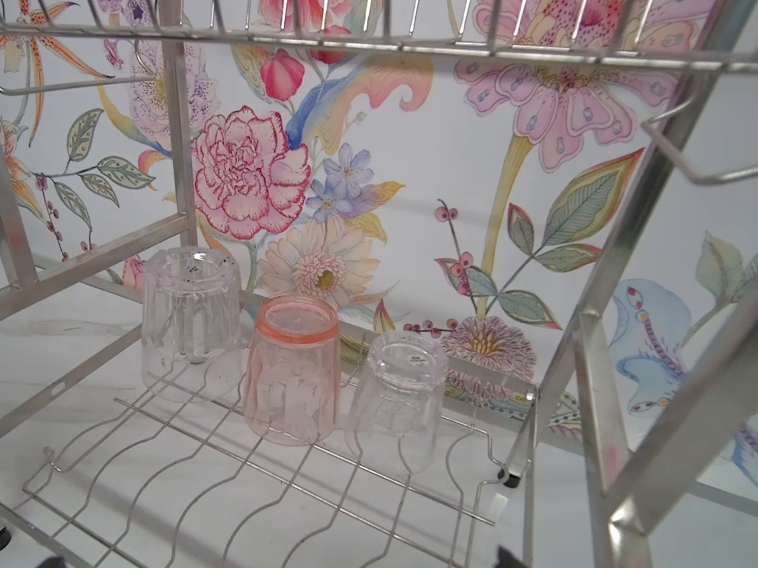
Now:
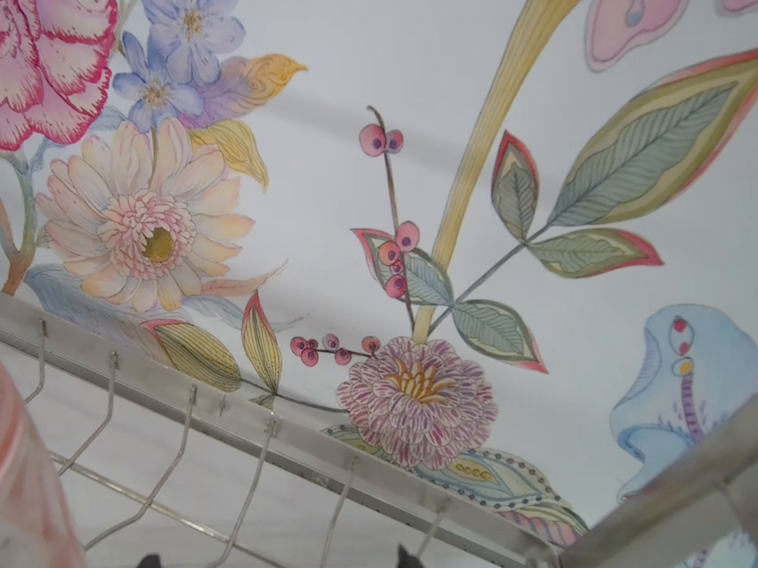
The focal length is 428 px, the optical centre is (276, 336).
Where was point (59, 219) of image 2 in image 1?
[269, 272]
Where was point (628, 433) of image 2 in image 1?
[622, 363]
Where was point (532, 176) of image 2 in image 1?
[528, 222]
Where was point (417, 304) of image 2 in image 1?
[477, 297]
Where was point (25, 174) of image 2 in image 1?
[253, 250]
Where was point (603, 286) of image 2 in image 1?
[581, 275]
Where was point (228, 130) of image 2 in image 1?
[365, 217]
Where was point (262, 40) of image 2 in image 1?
[382, 176]
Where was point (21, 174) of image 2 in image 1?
[251, 250]
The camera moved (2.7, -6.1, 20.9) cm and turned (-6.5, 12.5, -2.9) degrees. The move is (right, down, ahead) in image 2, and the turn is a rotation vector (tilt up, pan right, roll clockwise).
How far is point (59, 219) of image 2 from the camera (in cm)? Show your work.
In image 1: (269, 272)
Lens distortion: small
Corrected for the turn = (269, 272) rotated by (6.5, -12.5, 2.9) degrees = (177, 216)
Parallax in x = 177 − 59 = 118 px
Pixels from centre = 177 − 276 = -99 px
Depth = (focal length × move right − pixels from centre × move ahead) / parallax = (428 × 2.7 − (-99) × 20.9) / 118 = (1155.6 − (-2069.1)) / 118 = 3224.7 / 118 = 27.3 cm
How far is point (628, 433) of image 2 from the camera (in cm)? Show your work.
In image 1: (622, 363)
Lens distortion: small
Corrected for the turn = (622, 363) rotated by (6.5, -12.5, 2.9) degrees = (488, 327)
Parallax in x = 488 − 628 = -140 px
Pixels from centre = 488 − 276 = 212 px
Depth = (focal length × move right − pixels from centre × move ahead) / parallax = (428 × 2.7 − 212 × 20.9) / (-140) = (1155.6 − 4430.8) / (-140) = -3275.2 / (-140) = 23.4 cm
